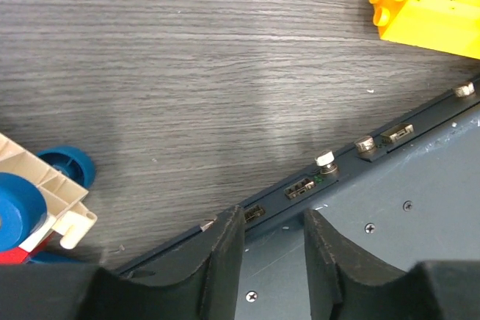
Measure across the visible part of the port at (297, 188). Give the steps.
Physical size ≈ 1.5 cm
Endpoints: (286, 195), (312, 180)
Size in pixels = sqrt((312 - 286)^2 + (195 - 180)^2) = 30 px
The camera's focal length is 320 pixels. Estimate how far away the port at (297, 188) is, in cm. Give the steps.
Distance from the camera = focal length * physical size / size in pixels = 320 * 1.5 / 30 = 16.0 cm
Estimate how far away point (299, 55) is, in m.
0.176
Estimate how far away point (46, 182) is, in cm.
13.8
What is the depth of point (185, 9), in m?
0.159
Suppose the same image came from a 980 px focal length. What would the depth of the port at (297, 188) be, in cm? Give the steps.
Distance from the camera = focal length * physical size / size in pixels = 980 * 1.5 / 30 = 49.0 cm
